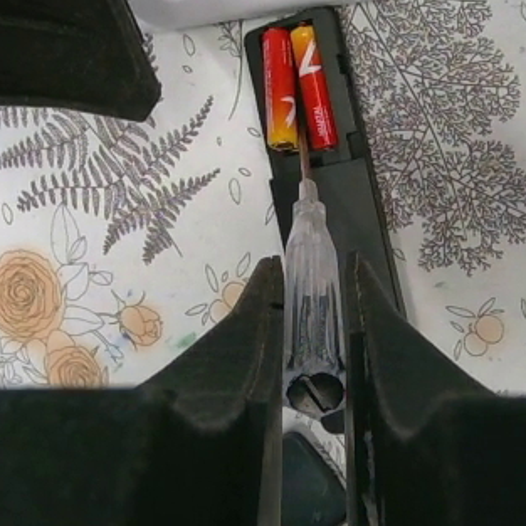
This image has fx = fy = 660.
> Hey, how wide's the screwdriver @ 313,378? Answer in metres.
0.012 meters
> If I'm looking through this camera, how far away is the screwdriver @ 313,378? Answer in metres.
0.123 meters
